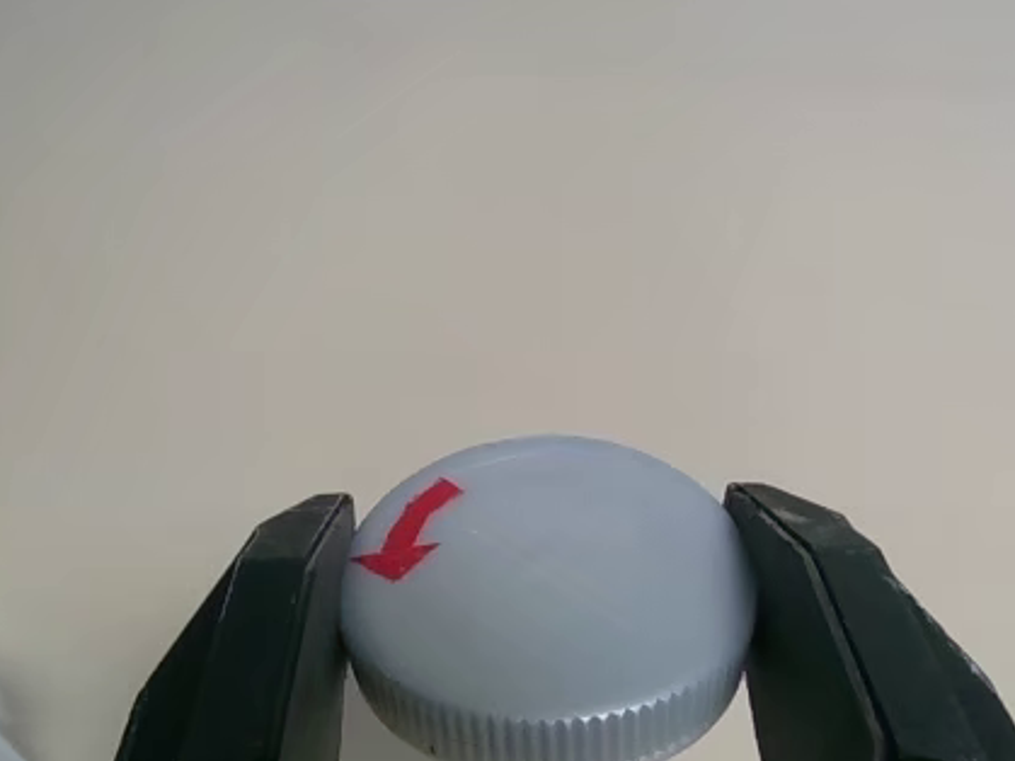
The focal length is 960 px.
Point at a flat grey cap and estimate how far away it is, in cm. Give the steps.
Pixel: (548, 599)
Endpoints: (342, 610), (754, 610)
Size in the image = 754 − 342 = 412 px
Actual size ≈ 4.8 cm
Depth = focal length × actual size ÷ size in the image = 960 × 4.8 ÷ 412 = 11.2 cm
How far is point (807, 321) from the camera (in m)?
0.284
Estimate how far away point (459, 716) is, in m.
0.100
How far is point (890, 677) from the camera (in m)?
0.085
